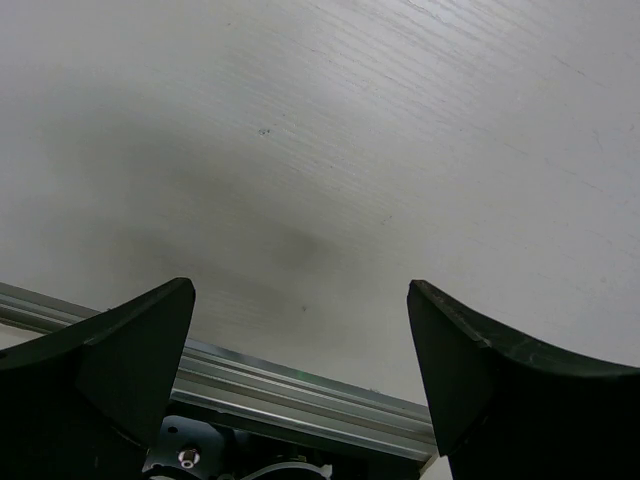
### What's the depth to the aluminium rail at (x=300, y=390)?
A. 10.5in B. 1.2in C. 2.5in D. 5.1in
A.

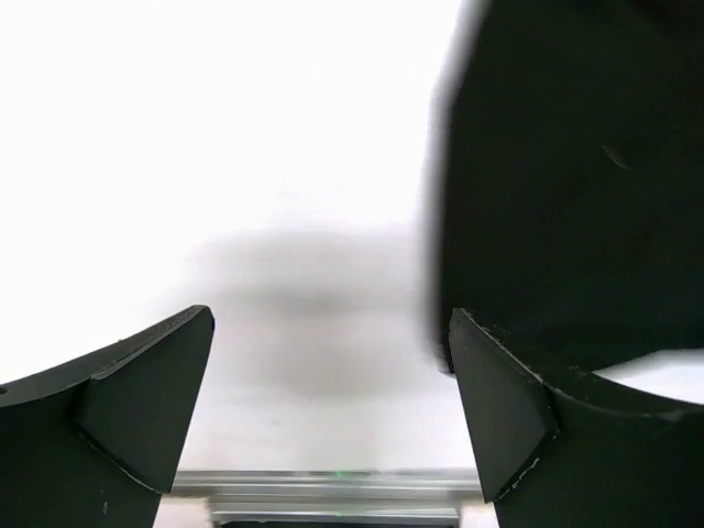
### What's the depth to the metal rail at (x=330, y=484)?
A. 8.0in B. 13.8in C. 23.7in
B.

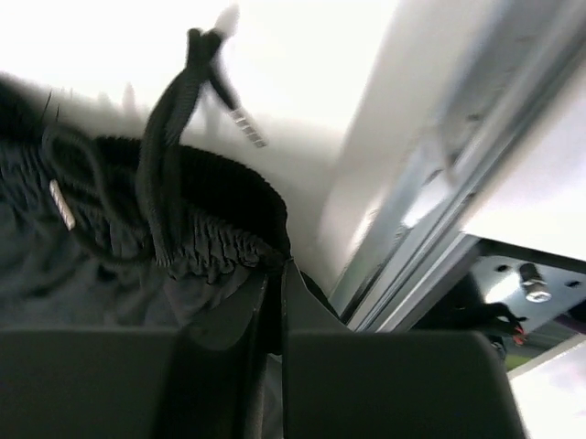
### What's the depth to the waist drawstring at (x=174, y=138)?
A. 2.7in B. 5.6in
B.

